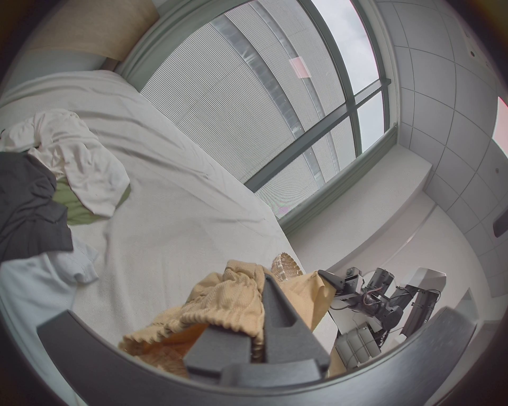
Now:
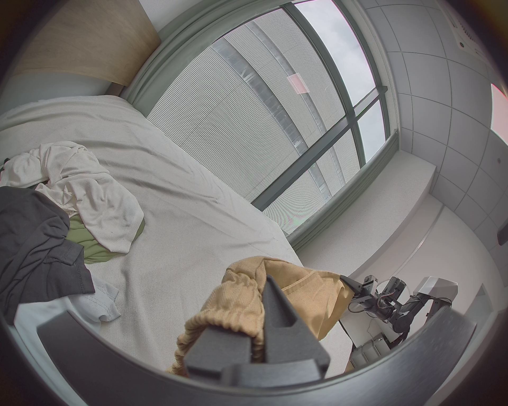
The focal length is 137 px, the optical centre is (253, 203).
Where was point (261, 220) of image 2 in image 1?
[252, 200]
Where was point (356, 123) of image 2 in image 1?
[355, 112]
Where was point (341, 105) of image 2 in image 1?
[341, 92]
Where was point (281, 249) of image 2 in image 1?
[271, 230]
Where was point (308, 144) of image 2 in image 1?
[305, 129]
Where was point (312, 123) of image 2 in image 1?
[311, 109]
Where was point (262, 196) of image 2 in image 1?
[254, 178]
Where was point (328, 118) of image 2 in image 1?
[328, 104]
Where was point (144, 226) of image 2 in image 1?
[129, 192]
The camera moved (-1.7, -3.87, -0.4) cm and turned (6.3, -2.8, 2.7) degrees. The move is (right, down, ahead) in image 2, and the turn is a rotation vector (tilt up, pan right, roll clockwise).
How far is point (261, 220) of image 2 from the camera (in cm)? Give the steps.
In image 1: (252, 200)
Lens distortion: small
Corrected for the turn = (252, 200) rotated by (-6.3, 2.8, -2.7) degrees = (259, 215)
Shift in y = 215 − 220 = -5 px, too small to triangulate
Depth by eye ≈ 120.9 cm
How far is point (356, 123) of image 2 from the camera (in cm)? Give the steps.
In image 1: (355, 112)
Lens distortion: too large to triangulate
Depth by eye ≈ 134.0 cm
